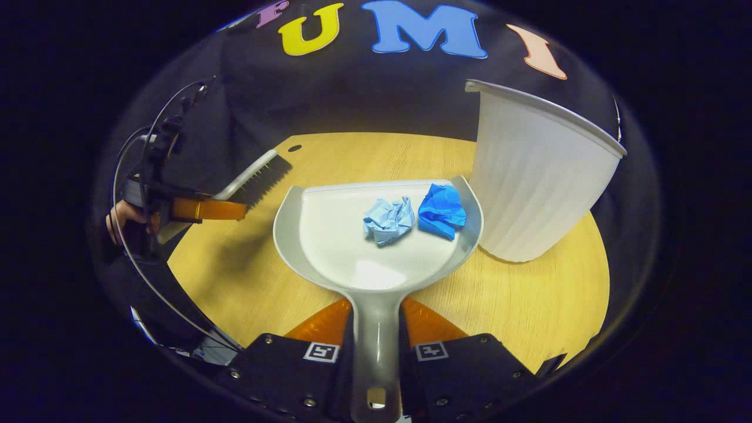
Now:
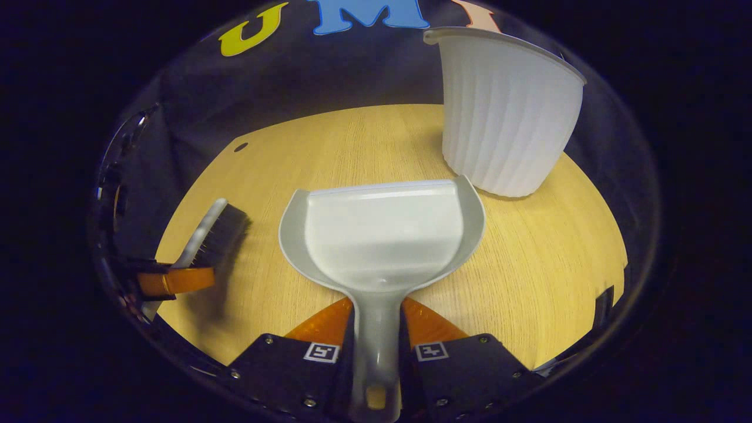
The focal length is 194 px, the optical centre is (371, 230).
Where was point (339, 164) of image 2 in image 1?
hidden
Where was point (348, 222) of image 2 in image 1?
hidden
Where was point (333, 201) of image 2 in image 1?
hidden
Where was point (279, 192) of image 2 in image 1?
hidden
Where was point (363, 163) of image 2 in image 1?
hidden
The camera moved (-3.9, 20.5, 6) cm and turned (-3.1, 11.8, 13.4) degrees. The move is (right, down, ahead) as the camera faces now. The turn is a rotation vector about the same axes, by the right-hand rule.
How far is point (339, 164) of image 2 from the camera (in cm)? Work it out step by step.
Same point in image 1: hidden, so can't triangulate
Depth by eye ≈ 29.2 cm
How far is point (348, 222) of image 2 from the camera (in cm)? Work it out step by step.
Same point in image 1: hidden, so can't triangulate
Depth by eye ≈ 18.5 cm
